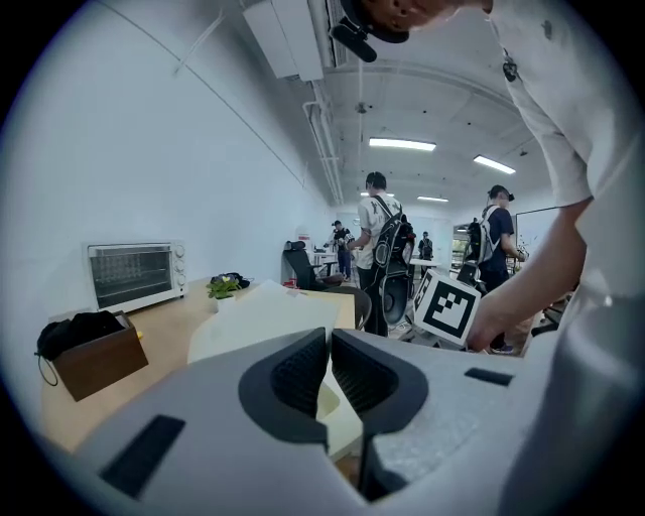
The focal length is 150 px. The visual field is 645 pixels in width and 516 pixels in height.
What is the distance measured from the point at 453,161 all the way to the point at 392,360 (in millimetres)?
5594

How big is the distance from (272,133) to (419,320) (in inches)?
89.24

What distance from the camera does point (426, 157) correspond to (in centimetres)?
342.2

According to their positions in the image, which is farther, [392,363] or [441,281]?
[441,281]

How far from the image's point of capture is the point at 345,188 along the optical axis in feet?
17.619

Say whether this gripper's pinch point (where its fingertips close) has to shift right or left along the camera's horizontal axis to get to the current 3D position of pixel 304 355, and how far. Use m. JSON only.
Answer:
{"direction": "left", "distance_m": 0.020}

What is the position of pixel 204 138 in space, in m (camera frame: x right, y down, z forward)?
(-0.831, -0.803, 0.723)

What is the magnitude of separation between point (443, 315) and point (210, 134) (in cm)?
147.1

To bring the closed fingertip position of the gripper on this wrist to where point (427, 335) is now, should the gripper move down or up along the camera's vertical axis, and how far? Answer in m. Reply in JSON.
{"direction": "down", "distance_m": 0.045}

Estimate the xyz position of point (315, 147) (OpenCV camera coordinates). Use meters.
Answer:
(-0.215, -2.618, 3.247)

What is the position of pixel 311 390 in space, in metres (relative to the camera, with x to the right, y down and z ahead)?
(-0.009, 0.091, 0.082)

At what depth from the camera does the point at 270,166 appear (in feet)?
5.449

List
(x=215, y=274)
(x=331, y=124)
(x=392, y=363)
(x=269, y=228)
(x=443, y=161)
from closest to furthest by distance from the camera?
(x=392, y=363) < (x=215, y=274) < (x=269, y=228) < (x=331, y=124) < (x=443, y=161)

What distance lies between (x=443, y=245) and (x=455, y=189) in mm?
2192

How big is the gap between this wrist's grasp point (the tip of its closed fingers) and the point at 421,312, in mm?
109

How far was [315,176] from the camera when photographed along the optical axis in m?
3.612

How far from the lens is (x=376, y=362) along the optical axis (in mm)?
65

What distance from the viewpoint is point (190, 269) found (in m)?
0.802

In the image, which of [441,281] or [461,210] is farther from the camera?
[461,210]

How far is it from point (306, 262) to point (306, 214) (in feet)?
4.161

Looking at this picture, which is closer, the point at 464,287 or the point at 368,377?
the point at 368,377

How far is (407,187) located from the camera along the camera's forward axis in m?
5.010

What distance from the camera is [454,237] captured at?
4429 millimetres

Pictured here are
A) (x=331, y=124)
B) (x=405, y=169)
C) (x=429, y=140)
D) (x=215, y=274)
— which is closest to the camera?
(x=215, y=274)

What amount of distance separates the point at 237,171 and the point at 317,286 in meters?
1.716

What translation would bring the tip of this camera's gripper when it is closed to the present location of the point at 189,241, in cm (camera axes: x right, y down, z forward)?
(-87.3, -14.0, 67.5)

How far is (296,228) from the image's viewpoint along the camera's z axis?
2.678m
